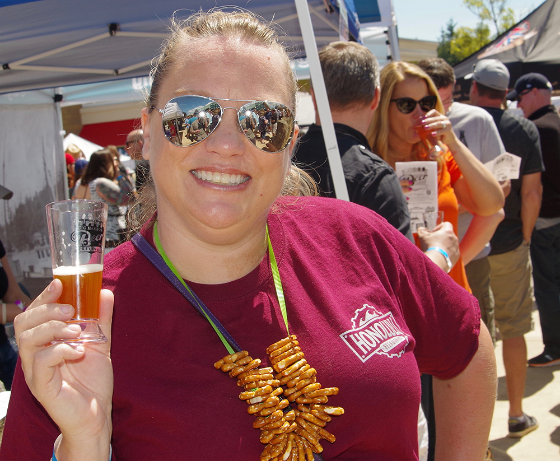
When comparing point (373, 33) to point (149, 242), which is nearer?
point (149, 242)

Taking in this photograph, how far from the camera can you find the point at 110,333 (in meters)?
1.14

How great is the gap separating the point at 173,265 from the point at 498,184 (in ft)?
7.26

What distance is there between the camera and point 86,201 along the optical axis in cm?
107

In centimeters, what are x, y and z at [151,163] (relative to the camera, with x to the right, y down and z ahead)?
(-36, -19, 140)

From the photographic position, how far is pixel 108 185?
19.0 ft

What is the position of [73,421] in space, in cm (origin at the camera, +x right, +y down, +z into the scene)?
(-42, 39, 100)

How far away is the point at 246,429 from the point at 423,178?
68.7 inches

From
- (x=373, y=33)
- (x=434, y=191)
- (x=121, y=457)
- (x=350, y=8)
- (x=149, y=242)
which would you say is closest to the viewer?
(x=121, y=457)

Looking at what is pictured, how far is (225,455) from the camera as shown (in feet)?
3.71

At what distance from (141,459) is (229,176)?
717 mm

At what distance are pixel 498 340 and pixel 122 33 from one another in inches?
199

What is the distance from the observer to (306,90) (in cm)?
889

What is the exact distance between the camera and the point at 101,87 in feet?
22.6

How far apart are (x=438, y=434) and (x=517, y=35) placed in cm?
874

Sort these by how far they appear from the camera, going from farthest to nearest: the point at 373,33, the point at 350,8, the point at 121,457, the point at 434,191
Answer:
the point at 373,33, the point at 350,8, the point at 434,191, the point at 121,457

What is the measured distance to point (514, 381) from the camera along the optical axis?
381 cm

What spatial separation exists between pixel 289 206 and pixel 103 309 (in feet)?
2.39

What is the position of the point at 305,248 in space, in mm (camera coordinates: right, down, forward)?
(77, 54, 1493)

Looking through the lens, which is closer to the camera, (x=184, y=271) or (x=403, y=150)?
(x=184, y=271)

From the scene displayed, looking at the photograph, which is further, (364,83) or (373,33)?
(373,33)

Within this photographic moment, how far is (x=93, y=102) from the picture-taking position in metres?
7.40

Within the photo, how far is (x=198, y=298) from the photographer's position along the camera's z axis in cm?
128
